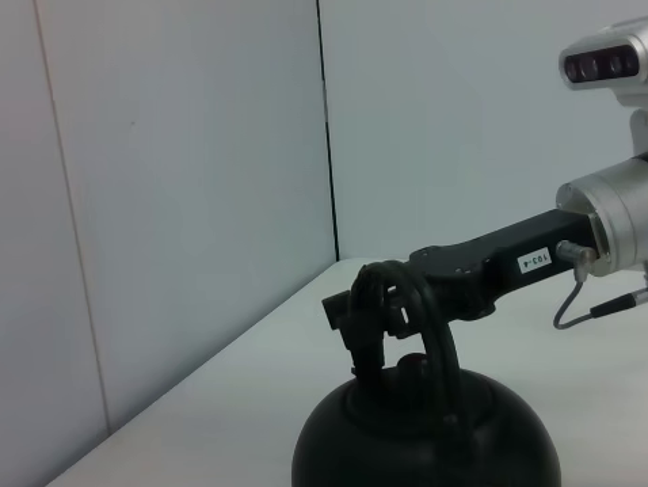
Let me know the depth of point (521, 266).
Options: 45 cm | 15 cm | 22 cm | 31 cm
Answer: 45 cm
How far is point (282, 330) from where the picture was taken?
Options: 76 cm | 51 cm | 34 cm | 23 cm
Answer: 76 cm
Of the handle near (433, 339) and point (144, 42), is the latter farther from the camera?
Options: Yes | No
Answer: Yes
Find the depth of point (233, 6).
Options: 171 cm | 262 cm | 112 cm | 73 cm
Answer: 73 cm
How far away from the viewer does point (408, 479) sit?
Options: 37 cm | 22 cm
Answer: 37 cm
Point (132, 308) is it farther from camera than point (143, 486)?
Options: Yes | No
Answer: Yes
